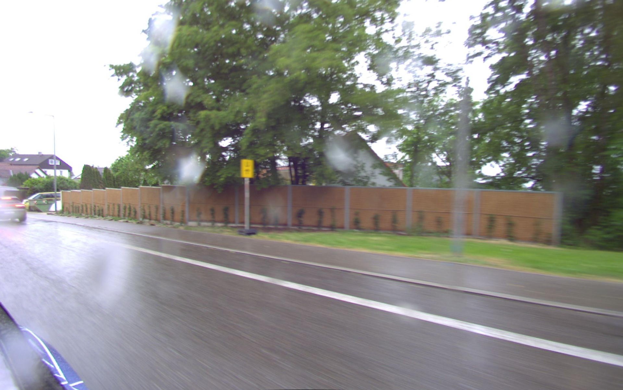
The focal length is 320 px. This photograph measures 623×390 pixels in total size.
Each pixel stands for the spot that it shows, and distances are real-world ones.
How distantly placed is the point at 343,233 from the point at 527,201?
667 centimetres

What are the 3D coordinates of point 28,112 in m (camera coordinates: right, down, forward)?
(-22.28, -6.30, 25.91)

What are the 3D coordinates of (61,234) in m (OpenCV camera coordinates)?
(-10.38, 1.66, 13.68)

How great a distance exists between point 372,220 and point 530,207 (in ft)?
18.4

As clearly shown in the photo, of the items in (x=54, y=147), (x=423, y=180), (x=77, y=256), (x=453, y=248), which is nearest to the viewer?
(x=453, y=248)

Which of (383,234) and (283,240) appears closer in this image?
(283,240)

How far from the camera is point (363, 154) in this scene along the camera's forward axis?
78.8 feet

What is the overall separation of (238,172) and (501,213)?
10.2 m

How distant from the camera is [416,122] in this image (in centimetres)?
1304

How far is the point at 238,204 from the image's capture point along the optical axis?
1464 centimetres

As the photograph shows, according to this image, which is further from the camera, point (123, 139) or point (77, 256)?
point (123, 139)

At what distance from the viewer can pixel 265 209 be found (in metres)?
14.3

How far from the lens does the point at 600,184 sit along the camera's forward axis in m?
13.2

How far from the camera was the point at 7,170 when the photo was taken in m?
63.5

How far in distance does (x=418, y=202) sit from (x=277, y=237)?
19.9ft

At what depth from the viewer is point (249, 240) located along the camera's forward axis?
10.1 meters

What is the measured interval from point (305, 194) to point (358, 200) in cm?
225

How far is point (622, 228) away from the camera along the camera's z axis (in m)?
12.4

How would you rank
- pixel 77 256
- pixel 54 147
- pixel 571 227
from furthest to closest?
pixel 54 147 > pixel 571 227 > pixel 77 256

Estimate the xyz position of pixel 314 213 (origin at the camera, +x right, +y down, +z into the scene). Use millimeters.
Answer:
(351, 803, 13893)

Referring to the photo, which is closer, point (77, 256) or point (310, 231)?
point (77, 256)

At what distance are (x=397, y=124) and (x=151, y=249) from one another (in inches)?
555

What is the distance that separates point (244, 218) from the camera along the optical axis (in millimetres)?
14612
